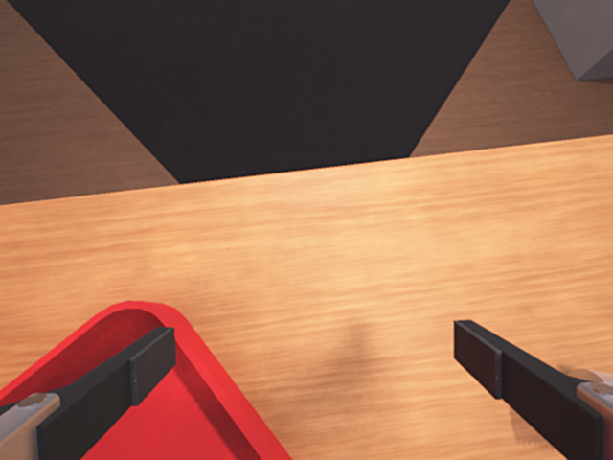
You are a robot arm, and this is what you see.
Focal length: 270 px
Find the depth of point x=385, y=52.
Answer: 20.2 inches
What's the straight distance from point x=385, y=52 over to point x=42, y=273?
Answer: 23.1 inches
Find out if point x=128, y=159 is farther than 20 inches from the camera
Answer yes or no.
Answer: yes
In terms of distance to the camera, which is greater: point x=404, y=9 or point x=42, y=273?
Answer: point x=404, y=9
What depth does the camera see point x=548, y=130 at?
Answer: 47.3 inches
Need the farther of point x=15, y=278 and point x=307, y=456 from the camera.
Answer: point x=15, y=278
